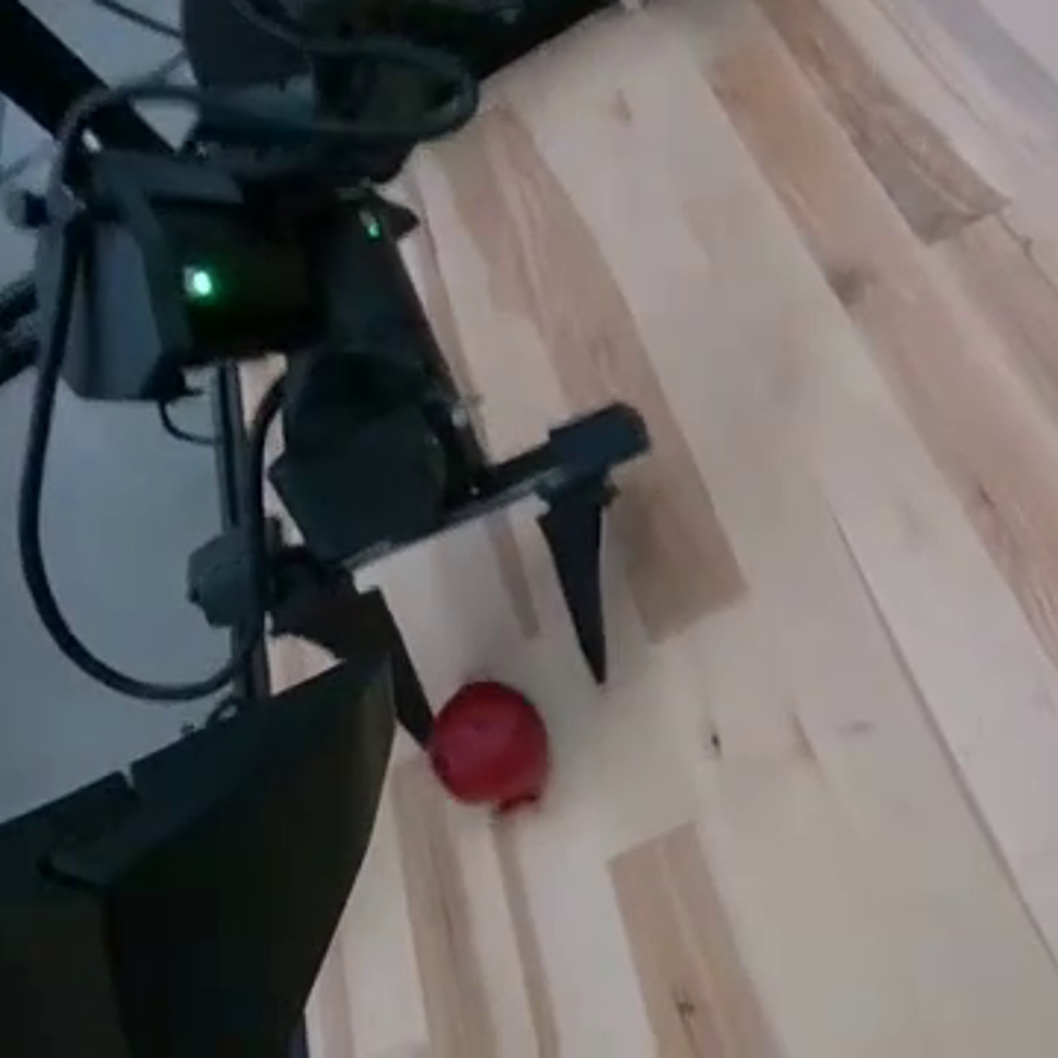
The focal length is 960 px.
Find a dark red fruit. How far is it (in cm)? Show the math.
Location: (486, 730)
Endpoints: (489, 683), (489, 803)
Span in pixels = 803 - 683 = 120 px
Actual span ≈ 4.6 cm
Distance = focal length × actual span / span in pixels = 960 × 4.6 / 120 = 36.8 cm
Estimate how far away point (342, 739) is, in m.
0.091
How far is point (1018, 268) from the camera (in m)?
0.398
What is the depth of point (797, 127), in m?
0.481
